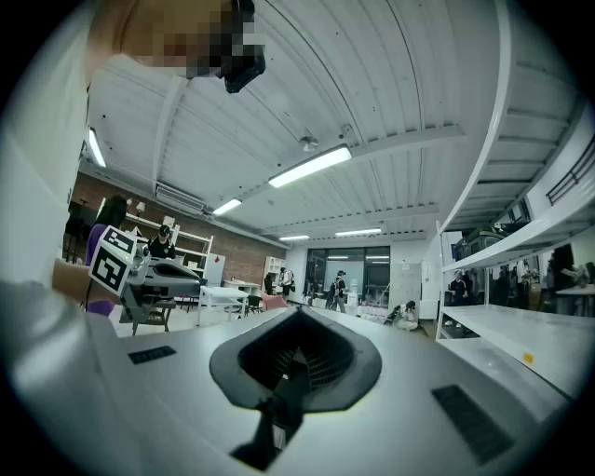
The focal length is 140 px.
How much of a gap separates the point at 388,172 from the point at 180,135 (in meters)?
3.212

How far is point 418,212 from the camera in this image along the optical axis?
2.491 meters

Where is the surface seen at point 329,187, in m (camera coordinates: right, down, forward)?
(0.595, -0.946, 2.537)

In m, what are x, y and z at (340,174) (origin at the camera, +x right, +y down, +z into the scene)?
(0.701, -1.036, 2.144)

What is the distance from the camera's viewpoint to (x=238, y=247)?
487.4 cm

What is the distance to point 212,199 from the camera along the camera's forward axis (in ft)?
11.194

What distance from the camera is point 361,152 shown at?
1471mm

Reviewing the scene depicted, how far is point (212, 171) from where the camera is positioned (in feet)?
7.581

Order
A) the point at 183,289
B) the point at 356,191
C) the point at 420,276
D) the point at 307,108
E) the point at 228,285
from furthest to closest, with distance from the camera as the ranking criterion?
the point at 228,285 > the point at 420,276 > the point at 356,191 > the point at 307,108 > the point at 183,289

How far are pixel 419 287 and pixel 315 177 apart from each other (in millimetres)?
4122

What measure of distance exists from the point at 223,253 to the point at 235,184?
2.653m

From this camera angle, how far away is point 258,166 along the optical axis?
2145mm

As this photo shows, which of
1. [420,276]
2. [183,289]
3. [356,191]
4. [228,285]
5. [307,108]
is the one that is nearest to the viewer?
[183,289]

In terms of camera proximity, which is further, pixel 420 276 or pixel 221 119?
pixel 420 276

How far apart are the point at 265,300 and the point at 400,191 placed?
128.87 inches

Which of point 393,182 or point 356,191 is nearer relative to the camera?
point 393,182

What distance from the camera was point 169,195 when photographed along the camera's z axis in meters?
2.743

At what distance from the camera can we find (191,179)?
253.0 cm

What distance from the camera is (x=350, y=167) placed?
1.939 m

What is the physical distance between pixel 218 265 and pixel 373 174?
4.329 metres

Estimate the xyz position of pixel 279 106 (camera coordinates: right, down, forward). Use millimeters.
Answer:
(-186, -1388, 1166)

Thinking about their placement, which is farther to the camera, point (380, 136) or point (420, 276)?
point (420, 276)

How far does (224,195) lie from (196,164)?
112.4cm
